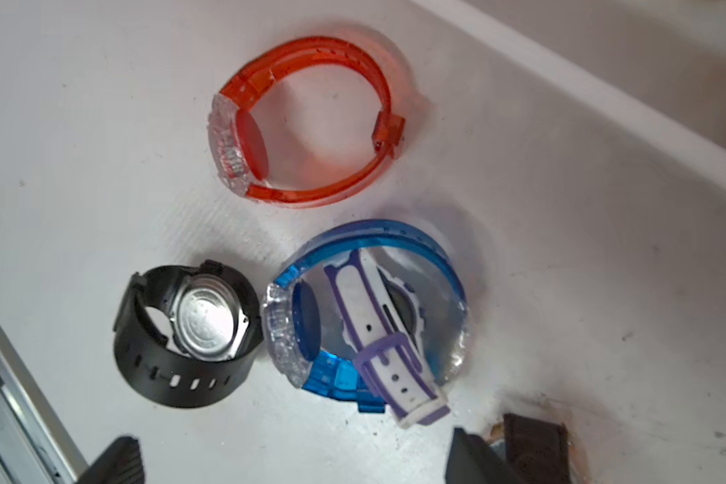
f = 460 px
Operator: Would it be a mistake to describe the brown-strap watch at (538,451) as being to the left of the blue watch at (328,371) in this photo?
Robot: Yes.
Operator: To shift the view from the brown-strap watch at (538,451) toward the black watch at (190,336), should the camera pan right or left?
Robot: Left.
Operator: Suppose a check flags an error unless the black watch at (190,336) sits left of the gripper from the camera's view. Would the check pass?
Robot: Yes.
